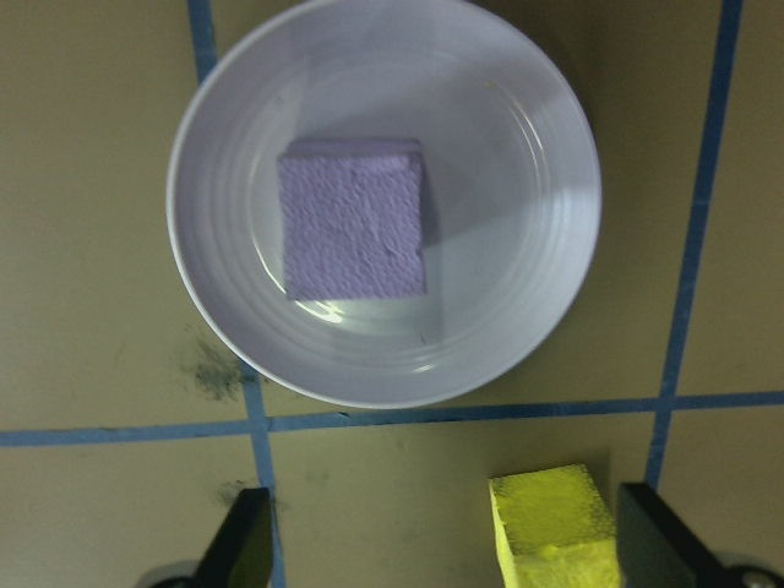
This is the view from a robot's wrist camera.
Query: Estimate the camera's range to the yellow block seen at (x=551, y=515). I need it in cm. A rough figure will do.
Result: Approx. 32 cm
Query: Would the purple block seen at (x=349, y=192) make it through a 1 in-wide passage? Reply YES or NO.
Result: NO
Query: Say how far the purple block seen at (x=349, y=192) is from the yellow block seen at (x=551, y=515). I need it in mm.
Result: Approx. 219 mm
